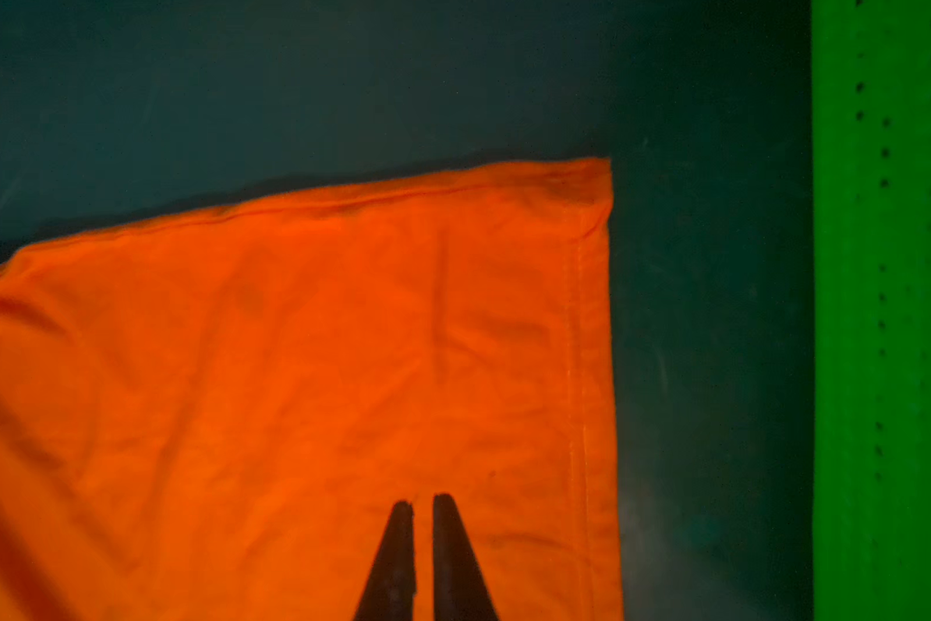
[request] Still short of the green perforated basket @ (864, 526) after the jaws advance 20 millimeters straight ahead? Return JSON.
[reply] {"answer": true}
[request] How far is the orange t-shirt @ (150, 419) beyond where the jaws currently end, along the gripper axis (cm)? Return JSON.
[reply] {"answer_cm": 10.3}
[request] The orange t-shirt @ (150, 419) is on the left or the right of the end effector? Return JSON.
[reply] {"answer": "left"}
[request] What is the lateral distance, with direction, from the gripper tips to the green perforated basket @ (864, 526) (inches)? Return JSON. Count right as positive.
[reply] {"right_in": 6.6}
